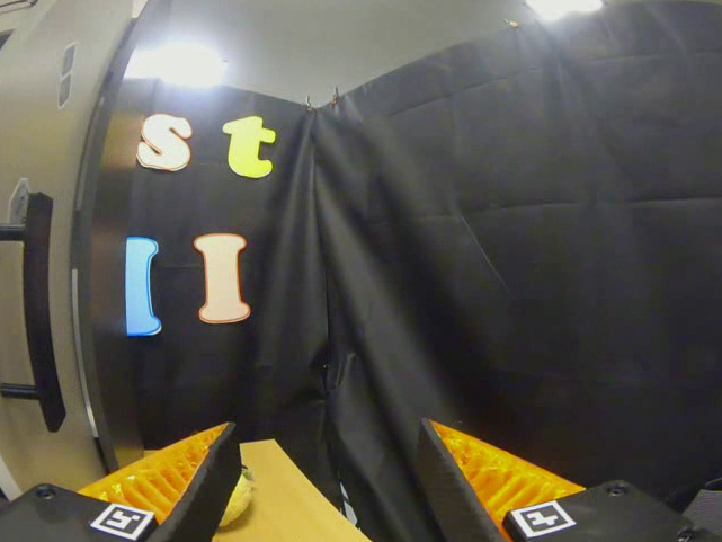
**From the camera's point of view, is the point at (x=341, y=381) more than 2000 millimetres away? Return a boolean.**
False

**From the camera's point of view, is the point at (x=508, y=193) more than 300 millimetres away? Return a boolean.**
True

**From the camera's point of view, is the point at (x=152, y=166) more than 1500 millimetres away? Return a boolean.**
False

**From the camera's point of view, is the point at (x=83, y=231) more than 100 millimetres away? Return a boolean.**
True

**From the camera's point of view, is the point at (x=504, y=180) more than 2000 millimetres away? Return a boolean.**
False

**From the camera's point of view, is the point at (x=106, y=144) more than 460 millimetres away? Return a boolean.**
False

